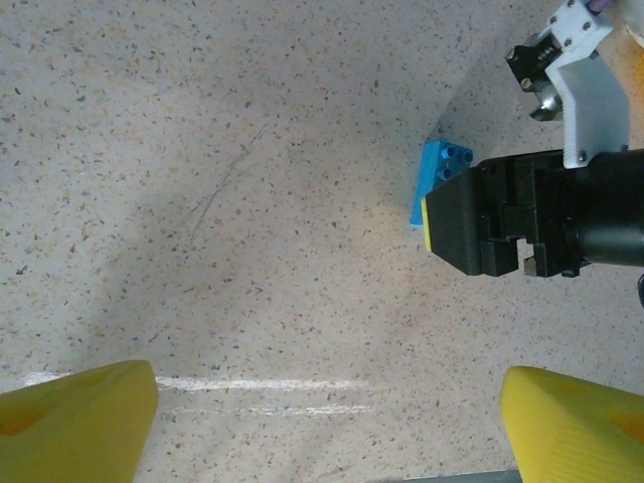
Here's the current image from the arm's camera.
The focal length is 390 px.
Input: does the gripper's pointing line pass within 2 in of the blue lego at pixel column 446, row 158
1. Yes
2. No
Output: 2
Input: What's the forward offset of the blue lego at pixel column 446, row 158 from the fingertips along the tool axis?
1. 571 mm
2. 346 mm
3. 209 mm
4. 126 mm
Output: 3
